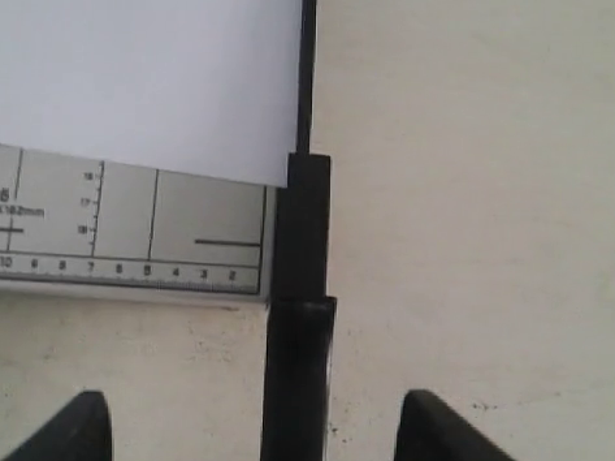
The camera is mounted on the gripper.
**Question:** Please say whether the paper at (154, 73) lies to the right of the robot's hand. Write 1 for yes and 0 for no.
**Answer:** 0

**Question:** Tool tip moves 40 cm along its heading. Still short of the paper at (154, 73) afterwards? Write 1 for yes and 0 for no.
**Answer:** 0

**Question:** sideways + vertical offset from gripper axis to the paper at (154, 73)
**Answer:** 3.7 cm to the left / 5.5 cm up

